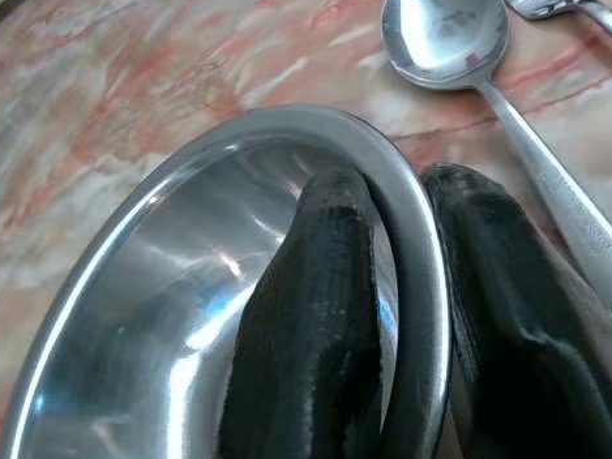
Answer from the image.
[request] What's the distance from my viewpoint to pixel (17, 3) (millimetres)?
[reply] 1074 mm
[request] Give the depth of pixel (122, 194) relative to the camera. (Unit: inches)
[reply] 10.3 in
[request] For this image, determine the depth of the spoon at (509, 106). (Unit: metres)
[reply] 0.138 m
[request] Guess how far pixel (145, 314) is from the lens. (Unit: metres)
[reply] 0.155 m
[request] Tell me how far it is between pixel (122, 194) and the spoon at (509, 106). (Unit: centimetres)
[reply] 19.1 cm
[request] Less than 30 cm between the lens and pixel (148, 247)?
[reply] Yes
